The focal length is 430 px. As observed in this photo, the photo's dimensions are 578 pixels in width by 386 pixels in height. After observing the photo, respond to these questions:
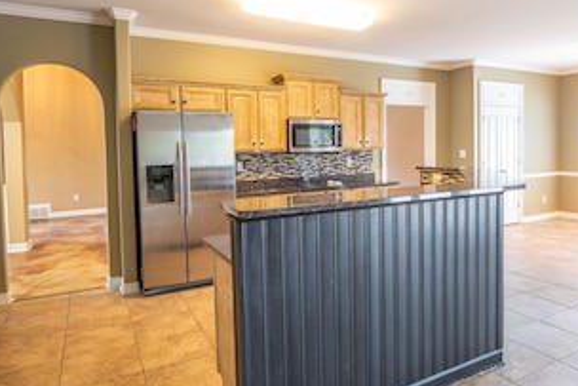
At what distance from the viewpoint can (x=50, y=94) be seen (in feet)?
30.0

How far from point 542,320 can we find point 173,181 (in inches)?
139

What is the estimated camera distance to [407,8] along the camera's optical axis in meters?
3.84

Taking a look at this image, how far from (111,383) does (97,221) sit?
6390 millimetres

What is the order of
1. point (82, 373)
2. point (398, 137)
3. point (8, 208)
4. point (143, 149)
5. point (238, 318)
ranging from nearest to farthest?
point (238, 318), point (82, 373), point (143, 149), point (8, 208), point (398, 137)

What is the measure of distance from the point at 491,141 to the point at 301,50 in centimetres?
342

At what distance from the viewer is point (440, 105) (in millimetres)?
6663

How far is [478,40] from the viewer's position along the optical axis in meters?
5.03

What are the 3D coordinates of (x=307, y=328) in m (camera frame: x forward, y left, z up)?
(2.13, -0.12, -0.63)

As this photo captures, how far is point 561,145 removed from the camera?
7166 millimetres

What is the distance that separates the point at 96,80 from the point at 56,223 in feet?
16.5

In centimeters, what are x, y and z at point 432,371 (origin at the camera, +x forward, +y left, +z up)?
(248, -85, -101)

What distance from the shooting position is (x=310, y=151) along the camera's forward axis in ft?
17.7

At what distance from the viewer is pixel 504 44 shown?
5.20 m

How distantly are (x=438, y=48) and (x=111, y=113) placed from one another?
13.3ft

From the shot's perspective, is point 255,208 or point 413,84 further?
point 413,84

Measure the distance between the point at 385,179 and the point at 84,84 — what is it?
643 centimetres

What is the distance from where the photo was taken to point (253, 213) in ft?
6.29

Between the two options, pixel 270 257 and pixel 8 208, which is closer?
pixel 270 257

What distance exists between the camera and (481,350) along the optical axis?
264 centimetres

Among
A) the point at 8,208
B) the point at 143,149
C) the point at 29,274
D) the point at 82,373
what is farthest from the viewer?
the point at 8,208

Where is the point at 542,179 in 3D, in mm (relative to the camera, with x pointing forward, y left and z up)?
(7151, -4617, 255)

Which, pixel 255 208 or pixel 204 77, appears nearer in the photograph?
pixel 255 208
